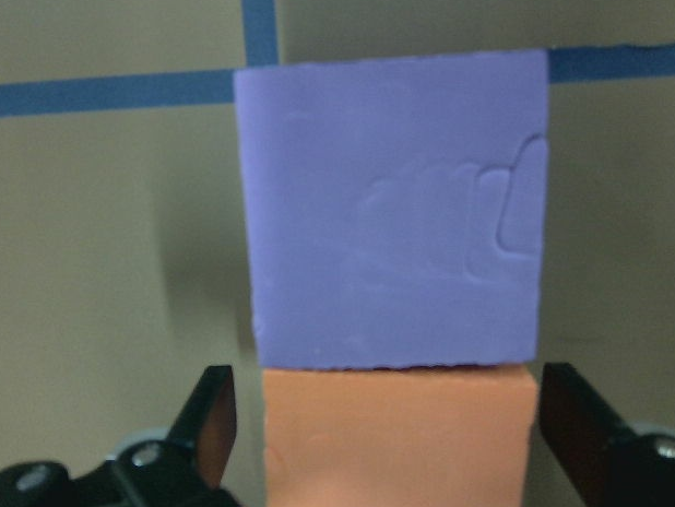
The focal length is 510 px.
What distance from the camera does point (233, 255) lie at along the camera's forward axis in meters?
0.175

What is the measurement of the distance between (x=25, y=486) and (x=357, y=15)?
0.150 meters

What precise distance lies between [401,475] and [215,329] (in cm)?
8.4

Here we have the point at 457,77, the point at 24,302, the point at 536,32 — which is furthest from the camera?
the point at 24,302

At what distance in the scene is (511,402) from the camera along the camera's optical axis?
0.123 meters

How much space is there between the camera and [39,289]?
179mm

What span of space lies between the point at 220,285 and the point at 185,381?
3.8cm

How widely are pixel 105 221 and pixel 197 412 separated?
89 mm

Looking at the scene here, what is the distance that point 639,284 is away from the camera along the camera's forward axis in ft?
0.557

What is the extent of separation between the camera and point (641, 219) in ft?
0.546

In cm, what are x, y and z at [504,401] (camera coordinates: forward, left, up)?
(12.3, -4.1, -3.6)

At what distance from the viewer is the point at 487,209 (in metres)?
0.118

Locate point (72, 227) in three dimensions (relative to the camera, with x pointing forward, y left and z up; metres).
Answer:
(0.175, 0.091, 0.009)

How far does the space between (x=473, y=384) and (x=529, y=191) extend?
0.048 metres

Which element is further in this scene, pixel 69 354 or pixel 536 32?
pixel 69 354

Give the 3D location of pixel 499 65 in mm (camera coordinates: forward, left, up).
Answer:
(112, -36, 42)

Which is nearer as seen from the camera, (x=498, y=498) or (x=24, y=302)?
(x=498, y=498)

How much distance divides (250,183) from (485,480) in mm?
94

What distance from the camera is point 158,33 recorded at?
6.50 inches

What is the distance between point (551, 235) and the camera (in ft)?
0.553

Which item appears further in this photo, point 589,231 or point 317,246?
point 589,231

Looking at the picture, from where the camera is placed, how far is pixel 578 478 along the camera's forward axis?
117 millimetres

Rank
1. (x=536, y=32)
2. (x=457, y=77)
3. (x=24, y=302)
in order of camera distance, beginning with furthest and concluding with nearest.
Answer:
(x=24, y=302), (x=536, y=32), (x=457, y=77)
